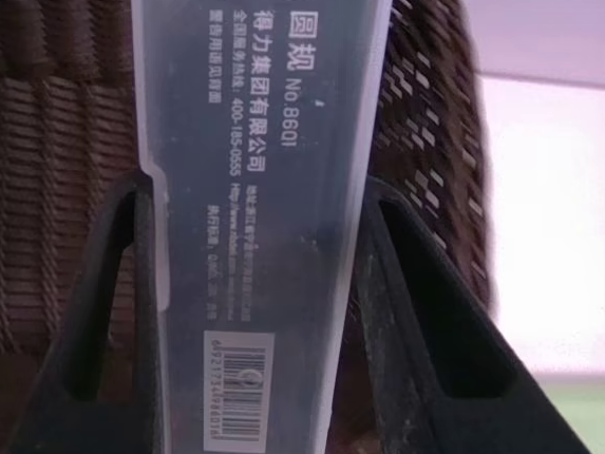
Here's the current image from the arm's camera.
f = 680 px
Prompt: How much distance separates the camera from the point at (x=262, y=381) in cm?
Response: 15.9

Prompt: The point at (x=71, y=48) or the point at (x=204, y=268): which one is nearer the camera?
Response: point at (x=204, y=268)

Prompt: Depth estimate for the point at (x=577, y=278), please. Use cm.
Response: 38.9

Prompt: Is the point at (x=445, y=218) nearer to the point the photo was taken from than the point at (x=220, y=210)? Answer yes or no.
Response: no

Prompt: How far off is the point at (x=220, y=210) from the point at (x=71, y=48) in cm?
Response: 19.1

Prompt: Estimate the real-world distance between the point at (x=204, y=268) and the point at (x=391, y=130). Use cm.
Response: 15.2

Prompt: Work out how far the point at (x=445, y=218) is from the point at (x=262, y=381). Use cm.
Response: 11.9

